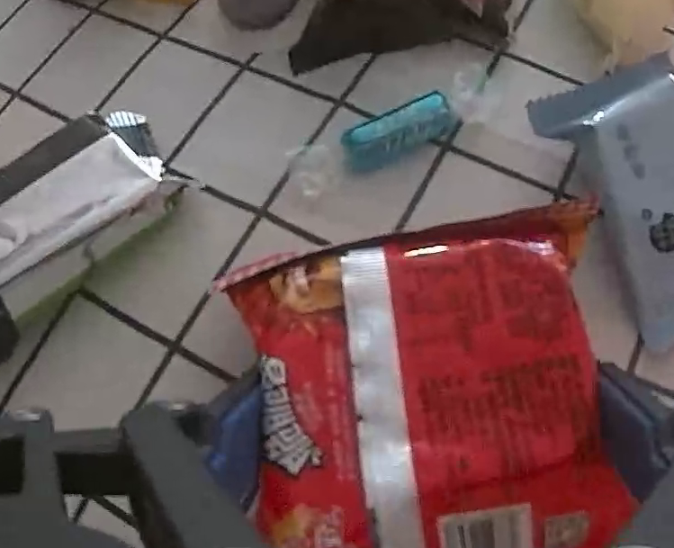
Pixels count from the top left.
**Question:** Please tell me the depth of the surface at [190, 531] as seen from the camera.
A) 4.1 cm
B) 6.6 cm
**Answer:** B

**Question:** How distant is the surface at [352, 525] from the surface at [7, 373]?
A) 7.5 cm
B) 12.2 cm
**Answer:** B

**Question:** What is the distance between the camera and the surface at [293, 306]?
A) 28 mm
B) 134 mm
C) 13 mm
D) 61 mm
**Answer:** B

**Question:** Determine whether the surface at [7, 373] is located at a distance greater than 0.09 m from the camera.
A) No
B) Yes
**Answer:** B

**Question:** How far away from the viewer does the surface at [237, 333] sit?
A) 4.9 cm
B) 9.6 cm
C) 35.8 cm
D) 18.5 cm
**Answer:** D

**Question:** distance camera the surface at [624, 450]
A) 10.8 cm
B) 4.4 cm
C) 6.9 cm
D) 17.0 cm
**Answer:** A

